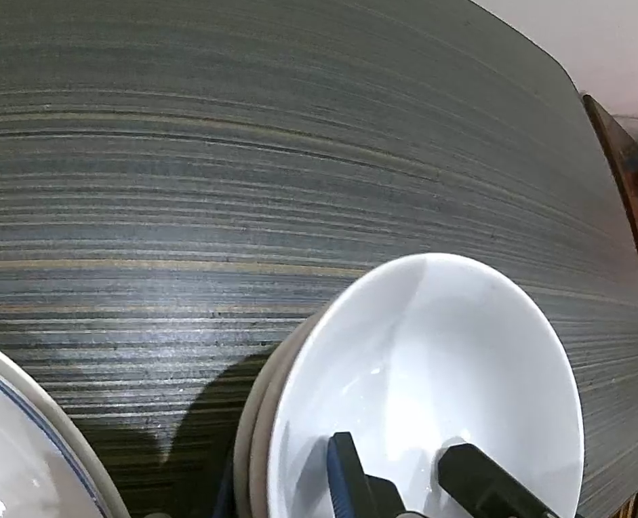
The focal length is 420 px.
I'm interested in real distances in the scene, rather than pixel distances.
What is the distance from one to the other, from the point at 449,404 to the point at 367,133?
0.139m

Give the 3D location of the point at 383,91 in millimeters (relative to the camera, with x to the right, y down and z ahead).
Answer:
(39, -100, 229)

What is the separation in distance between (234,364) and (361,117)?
144 mm

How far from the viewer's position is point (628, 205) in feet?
1.881

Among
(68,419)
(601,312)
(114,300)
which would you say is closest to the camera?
(68,419)

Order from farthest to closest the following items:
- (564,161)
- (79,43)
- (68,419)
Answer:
(564,161) > (79,43) > (68,419)

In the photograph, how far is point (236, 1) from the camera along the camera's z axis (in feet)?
0.678

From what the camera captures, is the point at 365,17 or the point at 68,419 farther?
the point at 365,17

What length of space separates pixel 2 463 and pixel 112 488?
0.039m

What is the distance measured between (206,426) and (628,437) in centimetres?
35.3

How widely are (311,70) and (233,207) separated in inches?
3.93

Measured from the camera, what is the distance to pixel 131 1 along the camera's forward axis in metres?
0.177

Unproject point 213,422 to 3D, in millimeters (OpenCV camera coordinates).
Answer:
(-36, 56, 132)

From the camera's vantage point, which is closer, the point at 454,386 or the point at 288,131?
the point at 454,386

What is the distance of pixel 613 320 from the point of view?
288 millimetres

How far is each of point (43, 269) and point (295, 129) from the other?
12.5 cm

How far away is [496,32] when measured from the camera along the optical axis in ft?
1.190

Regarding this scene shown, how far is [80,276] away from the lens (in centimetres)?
12.7

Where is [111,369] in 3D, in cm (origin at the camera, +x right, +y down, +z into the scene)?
(-7.0, 3.6, 12.2)

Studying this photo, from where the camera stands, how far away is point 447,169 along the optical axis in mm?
230

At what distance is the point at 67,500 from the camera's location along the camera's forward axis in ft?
0.319

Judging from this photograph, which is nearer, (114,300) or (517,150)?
(114,300)

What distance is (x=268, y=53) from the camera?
0.200 m
